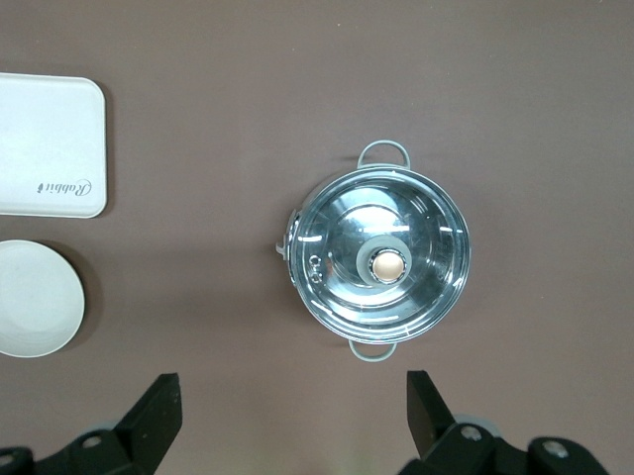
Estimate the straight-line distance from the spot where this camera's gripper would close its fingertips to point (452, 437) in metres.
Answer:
0.077

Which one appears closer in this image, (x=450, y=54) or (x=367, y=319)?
(x=367, y=319)

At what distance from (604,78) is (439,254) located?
404 millimetres

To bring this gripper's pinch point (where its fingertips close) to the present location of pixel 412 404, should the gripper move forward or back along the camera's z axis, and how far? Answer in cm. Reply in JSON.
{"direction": "back", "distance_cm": 2.2}

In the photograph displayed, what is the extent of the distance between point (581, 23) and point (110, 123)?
2.514ft

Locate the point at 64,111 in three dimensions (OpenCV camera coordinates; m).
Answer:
(-0.405, -0.204, 0.605)

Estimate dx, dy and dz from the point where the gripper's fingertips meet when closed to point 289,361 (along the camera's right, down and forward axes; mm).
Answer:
(-41, 153, 501)

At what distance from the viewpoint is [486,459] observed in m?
0.095

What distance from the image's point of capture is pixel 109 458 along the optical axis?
0.313ft

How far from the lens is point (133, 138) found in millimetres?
614

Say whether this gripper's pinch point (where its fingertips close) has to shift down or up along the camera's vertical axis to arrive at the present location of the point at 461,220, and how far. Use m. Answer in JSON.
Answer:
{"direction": "up", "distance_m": 0.085}

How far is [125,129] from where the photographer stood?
612 mm

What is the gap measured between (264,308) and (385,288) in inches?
8.22

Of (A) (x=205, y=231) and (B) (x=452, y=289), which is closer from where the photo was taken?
(B) (x=452, y=289)

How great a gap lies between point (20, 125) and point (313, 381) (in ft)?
2.097

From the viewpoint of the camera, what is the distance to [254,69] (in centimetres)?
60.4

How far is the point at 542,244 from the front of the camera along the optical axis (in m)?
0.645

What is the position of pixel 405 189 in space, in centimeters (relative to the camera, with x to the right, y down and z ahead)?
(12.0, -6.9, 53.4)

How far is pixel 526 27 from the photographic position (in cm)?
60.0

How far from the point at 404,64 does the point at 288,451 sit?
692mm

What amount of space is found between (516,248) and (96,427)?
798 millimetres

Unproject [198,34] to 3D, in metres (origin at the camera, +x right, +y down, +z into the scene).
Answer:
(-0.189, -0.321, 0.596)

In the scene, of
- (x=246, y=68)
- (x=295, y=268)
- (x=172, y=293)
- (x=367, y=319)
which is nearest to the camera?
(x=295, y=268)

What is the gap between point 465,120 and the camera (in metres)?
0.618

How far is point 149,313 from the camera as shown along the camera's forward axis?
65.1cm

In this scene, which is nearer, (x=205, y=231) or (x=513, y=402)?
(x=205, y=231)

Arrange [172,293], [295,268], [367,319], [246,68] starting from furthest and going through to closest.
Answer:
[172,293], [246,68], [367,319], [295,268]
